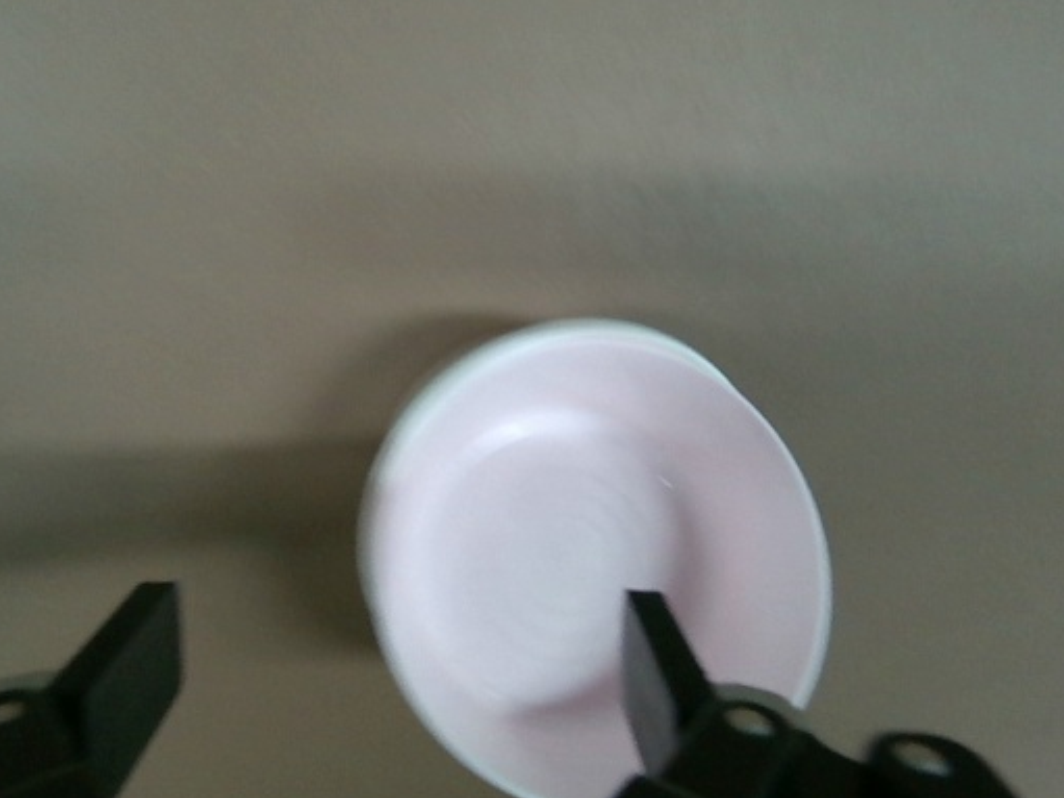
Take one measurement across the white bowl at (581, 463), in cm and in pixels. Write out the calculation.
Actual size: about 12.2 cm
Edges: (386, 656), (785, 452)
Size in the image = sqrt((785 - 386)^2 + (656 - 452)^2) = 448 px
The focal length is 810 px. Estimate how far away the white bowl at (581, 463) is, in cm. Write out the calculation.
Distance from the camera = focal length * actual size / size in the image = 810 * 12.2 / 448 = 22.1 cm
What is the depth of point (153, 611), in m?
0.138
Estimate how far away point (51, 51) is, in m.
0.212
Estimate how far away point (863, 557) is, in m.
0.293
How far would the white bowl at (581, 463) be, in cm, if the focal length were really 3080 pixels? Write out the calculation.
Distance from the camera = focal length * actual size / size in the image = 3080 * 12.2 / 448 = 83.9 cm
